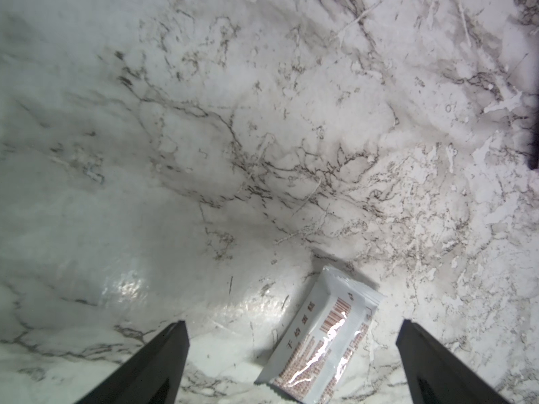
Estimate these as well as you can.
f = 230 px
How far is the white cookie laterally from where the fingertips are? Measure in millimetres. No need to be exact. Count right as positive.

17

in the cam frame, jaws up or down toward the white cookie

down

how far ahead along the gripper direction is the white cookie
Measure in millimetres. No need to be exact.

21

